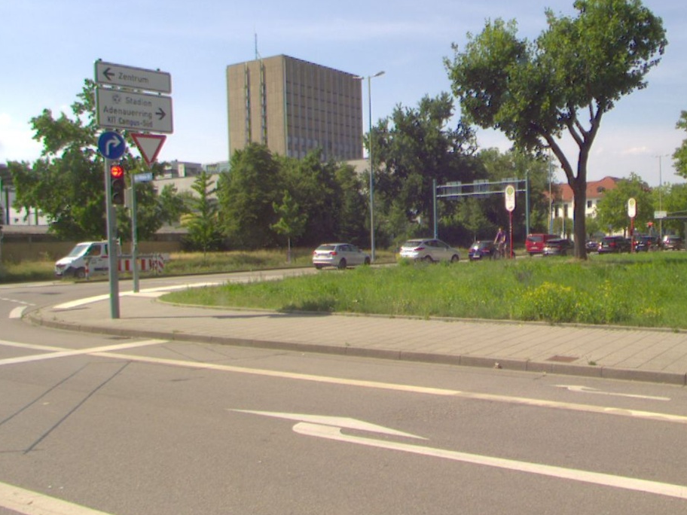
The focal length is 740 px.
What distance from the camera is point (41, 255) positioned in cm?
6873

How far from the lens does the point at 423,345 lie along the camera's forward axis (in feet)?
35.4

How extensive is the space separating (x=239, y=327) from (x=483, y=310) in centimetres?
452

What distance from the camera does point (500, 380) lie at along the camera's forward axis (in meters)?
8.71

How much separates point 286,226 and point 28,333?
4796 cm

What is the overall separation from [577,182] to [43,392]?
79.0 feet

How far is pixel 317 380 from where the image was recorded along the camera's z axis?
8969 millimetres

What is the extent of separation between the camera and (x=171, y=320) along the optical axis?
15569 mm

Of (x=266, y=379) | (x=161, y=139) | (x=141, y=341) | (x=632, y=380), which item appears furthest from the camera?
(x=161, y=139)

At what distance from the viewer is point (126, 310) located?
18.0 m

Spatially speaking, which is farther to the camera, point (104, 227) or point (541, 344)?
point (104, 227)

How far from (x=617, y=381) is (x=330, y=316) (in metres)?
7.50

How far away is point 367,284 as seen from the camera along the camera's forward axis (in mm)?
20266

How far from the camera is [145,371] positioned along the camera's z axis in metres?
10.1

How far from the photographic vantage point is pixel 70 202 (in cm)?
5824

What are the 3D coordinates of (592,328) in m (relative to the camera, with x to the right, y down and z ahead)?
(4.03, 1.11, 11.55)

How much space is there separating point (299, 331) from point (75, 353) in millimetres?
3476

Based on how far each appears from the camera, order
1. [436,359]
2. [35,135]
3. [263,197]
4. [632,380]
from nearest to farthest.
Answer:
1. [632,380]
2. [436,359]
3. [35,135]
4. [263,197]

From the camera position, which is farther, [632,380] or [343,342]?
[343,342]

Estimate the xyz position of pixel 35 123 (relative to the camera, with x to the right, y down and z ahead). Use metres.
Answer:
(-22.50, -9.58, 58.94)

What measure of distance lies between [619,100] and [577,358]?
22.7m

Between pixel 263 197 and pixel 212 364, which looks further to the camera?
pixel 263 197

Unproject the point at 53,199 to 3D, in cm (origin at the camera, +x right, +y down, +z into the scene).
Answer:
(-2111, -414, 5850)
